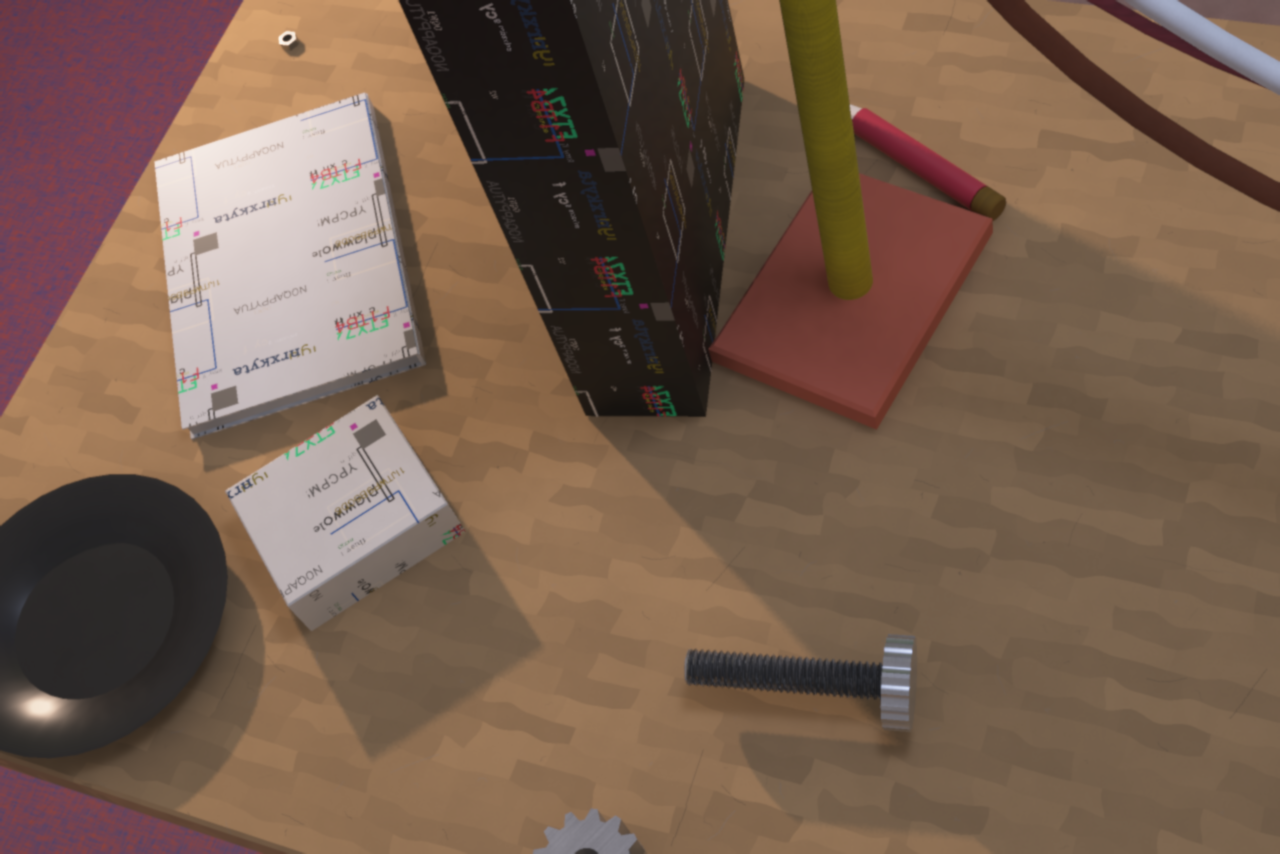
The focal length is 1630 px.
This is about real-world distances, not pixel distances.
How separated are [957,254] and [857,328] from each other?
0.197 feet

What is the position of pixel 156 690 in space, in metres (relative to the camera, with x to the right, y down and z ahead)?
(-0.217, 0.118, 0.730)

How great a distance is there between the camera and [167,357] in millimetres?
842

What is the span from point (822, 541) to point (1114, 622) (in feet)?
0.418

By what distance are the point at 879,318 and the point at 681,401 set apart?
9.9 cm

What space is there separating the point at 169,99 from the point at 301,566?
57.59 inches

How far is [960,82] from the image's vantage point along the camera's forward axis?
0.828 metres

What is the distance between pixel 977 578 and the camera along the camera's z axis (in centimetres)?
69.3

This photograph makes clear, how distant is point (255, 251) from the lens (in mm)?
851

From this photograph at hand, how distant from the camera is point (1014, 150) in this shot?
80.0 cm

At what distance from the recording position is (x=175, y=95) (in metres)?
2.042

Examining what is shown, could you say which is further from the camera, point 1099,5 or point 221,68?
point 221,68

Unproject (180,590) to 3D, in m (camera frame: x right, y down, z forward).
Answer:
(-0.215, 0.077, 0.762)

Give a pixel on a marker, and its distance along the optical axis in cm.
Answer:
(927, 164), 79.0 cm

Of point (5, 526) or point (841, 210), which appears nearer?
point (841, 210)

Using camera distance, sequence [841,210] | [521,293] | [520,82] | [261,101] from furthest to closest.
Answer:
[261,101] → [521,293] → [841,210] → [520,82]

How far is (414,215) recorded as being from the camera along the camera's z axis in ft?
2.809

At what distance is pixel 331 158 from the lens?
2.864 feet

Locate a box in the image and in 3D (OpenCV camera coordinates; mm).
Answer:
(343, 513), at (-134, 39, 737)
